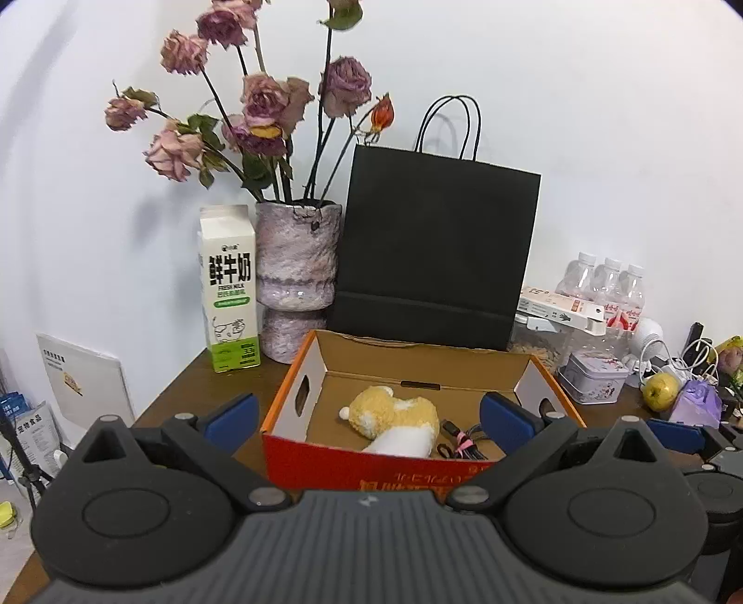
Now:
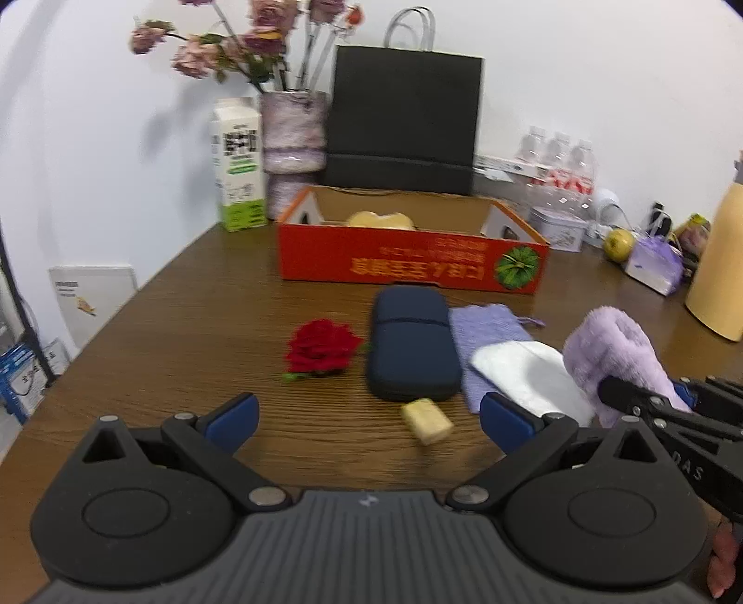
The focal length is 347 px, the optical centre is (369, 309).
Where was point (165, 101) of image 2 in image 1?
[156, 185]
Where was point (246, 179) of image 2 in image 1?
[236, 314]
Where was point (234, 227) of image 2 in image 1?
[222, 368]
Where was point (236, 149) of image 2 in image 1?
[224, 277]
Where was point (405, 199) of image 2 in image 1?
[429, 354]
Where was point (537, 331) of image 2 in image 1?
hidden
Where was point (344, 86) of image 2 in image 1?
[361, 203]
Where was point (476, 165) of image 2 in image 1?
[518, 311]
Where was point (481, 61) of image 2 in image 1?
[537, 178]
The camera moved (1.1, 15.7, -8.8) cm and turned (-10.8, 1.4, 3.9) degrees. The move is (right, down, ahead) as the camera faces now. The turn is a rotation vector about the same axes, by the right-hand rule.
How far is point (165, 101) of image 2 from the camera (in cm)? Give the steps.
Same point in image 1: (156, 185)
Lens distortion: too large to triangulate
Depth ≈ 58.1 cm
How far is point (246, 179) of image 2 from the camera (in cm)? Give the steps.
Same point in image 1: (236, 314)
Lens distortion: too large to triangulate
Depth ≈ 53.9 cm
